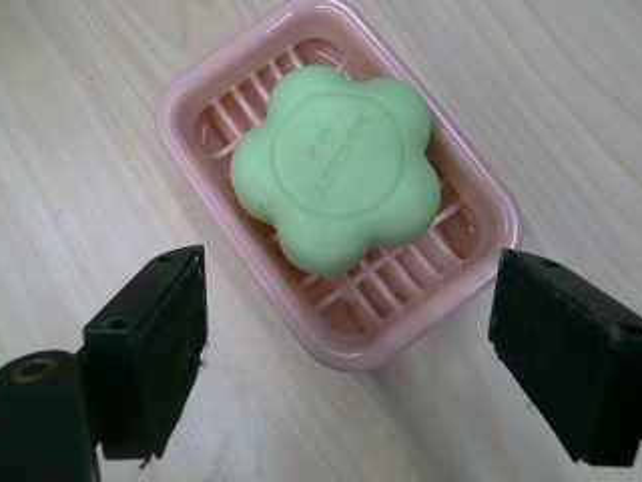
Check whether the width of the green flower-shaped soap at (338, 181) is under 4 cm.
no

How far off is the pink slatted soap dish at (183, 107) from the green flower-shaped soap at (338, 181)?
6.8 cm

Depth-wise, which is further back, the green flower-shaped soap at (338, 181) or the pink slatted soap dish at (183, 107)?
the pink slatted soap dish

